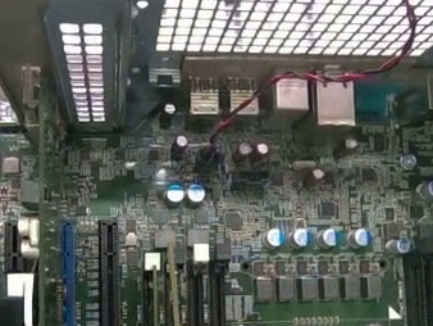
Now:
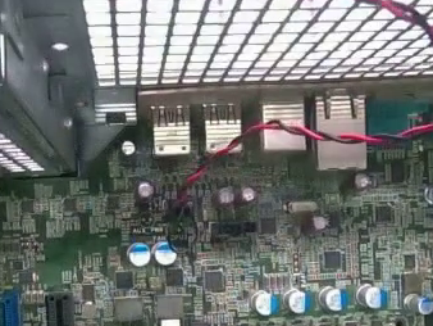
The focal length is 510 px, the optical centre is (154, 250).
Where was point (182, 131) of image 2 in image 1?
[212, 96]
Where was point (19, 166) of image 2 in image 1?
[88, 112]
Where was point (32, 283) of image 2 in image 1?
[86, 215]
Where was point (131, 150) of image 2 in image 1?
[172, 111]
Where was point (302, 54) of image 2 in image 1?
[309, 26]
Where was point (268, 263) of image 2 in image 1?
[276, 209]
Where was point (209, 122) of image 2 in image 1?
[233, 91]
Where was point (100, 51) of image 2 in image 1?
[167, 12]
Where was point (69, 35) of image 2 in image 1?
out of view
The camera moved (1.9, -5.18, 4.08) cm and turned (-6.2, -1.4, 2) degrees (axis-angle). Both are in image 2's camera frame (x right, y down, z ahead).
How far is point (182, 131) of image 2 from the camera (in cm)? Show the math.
In image 1: (212, 96)
Lens distortion: small
With the camera's turn undone = (212, 96) rotated by (6.2, 1.4, -2) degrees = (221, 31)
Disparity in y = 31 - 131 = -100 px
Pixels from centre = 31 - 250 = -219 px
Depth = (focal length * move down - pixels from centre * move ahead) / disparity = (510 * (-5.18) - (-219) * 4.08) / (-100) = (-2641.8 - (-893.52)) / (-100) = -1748.28 / (-100) = 17.5 cm
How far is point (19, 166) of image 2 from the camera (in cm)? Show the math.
In image 1: (88, 112)
Lens distortion: small
With the camera's turn undone = (88, 112) rotated by (6.2, 1.4, -2) degrees = (93, 54)
Disparity in y = 54 - 166 = -112 px
Pixels from centre = 54 - 250 = -196 px
Depth = (focal length * move down - pixels from centre * move ahead) / disparity = (510 * (-5.18) - (-196) * 4.08) / (-112) = (-2641.8 - (-799.68)) / (-112) = -1842.12 / (-112) = 16.4 cm
